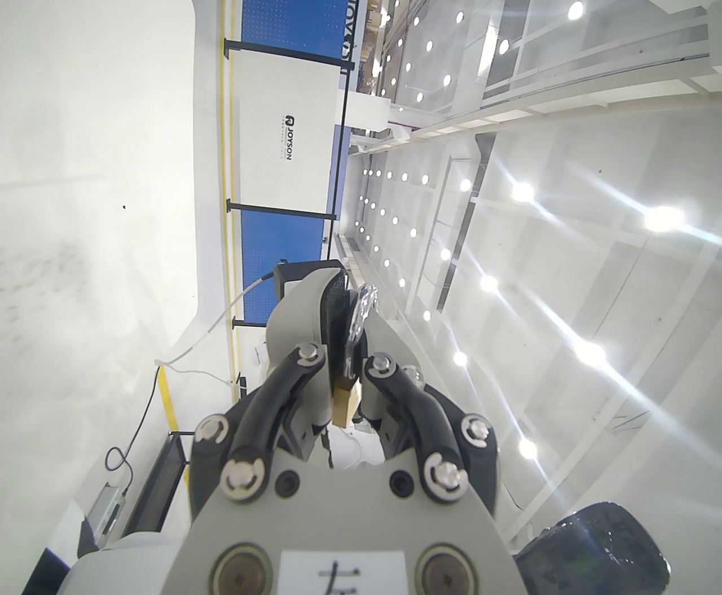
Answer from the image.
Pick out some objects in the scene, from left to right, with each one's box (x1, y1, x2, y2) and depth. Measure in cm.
- blue partition board: [241, 211, 324, 324], 315.0 cm
- blue partition board: [241, 0, 348, 58], 215.4 cm
- ceiling light: [453, 351, 468, 367], 567.9 cm
- ceiling light: [480, 275, 499, 293], 518.2 cm
- ceiling light: [512, 183, 535, 203], 466.0 cm
- ceiling light: [518, 438, 538, 460], 448.8 cm
- ceiling light: [574, 340, 606, 367], 382.2 cm

